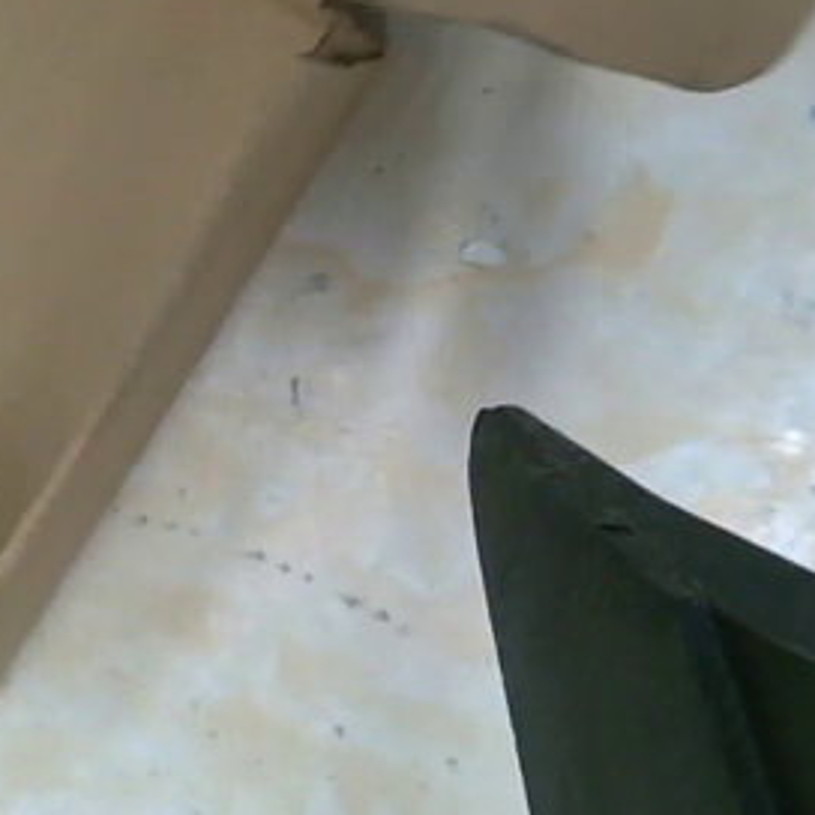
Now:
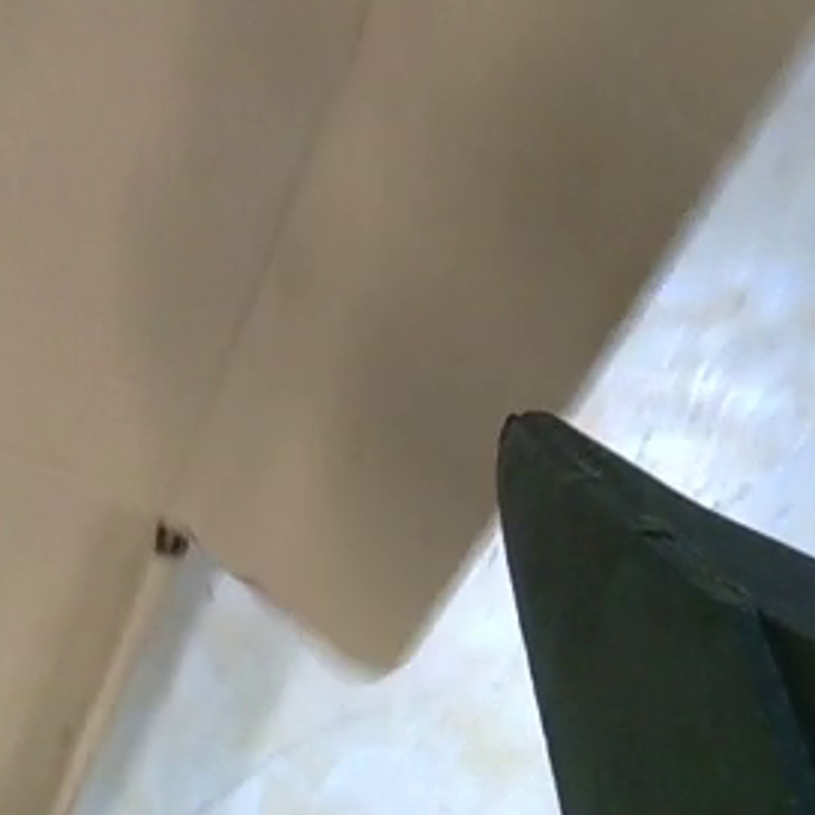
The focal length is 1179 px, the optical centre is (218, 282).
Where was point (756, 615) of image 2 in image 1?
on the gripper
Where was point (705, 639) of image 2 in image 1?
on the gripper
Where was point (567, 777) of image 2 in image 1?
on the gripper
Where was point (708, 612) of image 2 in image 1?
on the gripper
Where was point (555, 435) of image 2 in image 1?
on the gripper
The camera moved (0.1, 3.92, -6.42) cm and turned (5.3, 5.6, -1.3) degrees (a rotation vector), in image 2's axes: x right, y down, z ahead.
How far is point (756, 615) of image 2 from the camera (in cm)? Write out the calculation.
In image 1: it moves with the camera, so can't triangulate
Depth by eye: about 8.2 cm
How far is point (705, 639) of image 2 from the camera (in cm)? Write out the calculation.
In image 1: it moves with the camera, so can't triangulate
Depth by eye: about 8.8 cm
